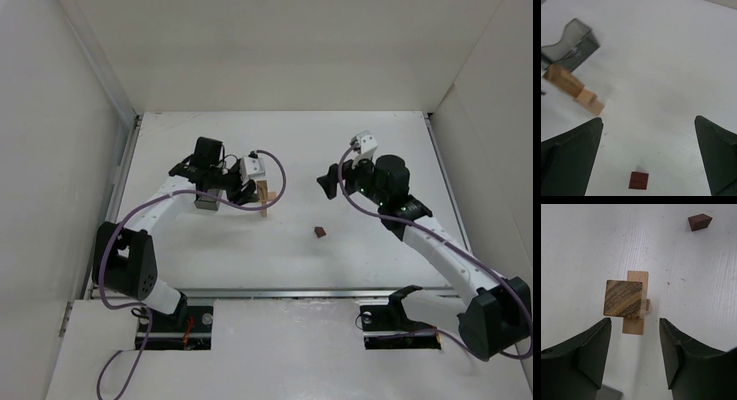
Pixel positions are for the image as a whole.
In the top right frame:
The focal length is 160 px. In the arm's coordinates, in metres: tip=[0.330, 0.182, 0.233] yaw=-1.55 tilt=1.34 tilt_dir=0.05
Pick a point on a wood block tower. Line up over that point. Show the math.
Wood block tower: pixel (568, 84)
Going straight down, the gripper lands at: (664, 153)
Error right in the image: about -0.147 m
Error up in the image: about 0.092 m
Image right, in the arm's axes = (cos(yaw), sin(yaw)) = (cos(-1.55), sin(-1.55)) = (0.021, -1.000)
Image up, in the arm's axes = (-sin(yaw), cos(yaw)) = (1.000, 0.021)
Move = error right * image right + error up * image up = -0.147 * (0.021, -1.000) + 0.092 * (1.000, 0.021) = (0.089, 0.149) m
Target = tip + move = (0.330, 0.182) + (0.089, 0.149) = (0.419, 0.331) m
Distance to move = sqrt(0.089^2 + 0.149^2) = 0.174 m
Already lined up (within 0.02 m)? 0.174 >= 0.02, so no
